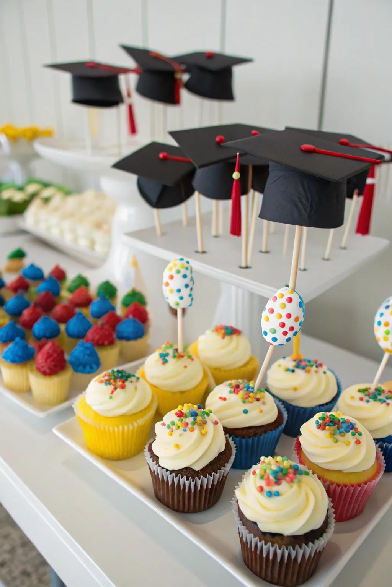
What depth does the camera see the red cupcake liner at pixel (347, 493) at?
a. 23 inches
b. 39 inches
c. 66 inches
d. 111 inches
a
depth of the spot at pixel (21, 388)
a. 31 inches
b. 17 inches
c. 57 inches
a
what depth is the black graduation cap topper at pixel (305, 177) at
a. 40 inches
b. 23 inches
b
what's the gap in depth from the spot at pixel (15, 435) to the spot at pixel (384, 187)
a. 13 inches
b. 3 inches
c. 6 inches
c
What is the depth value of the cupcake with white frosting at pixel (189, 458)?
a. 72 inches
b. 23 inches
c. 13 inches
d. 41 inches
b
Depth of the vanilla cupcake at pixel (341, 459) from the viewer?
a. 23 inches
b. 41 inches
a
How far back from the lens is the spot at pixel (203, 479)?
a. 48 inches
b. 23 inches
b
